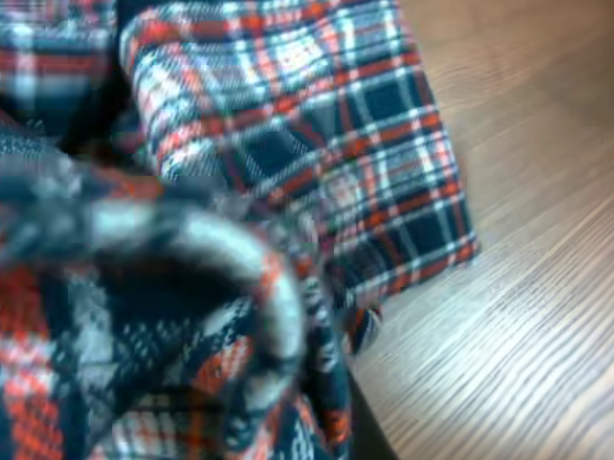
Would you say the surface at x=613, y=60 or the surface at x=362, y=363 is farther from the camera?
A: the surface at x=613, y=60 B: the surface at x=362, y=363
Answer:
A
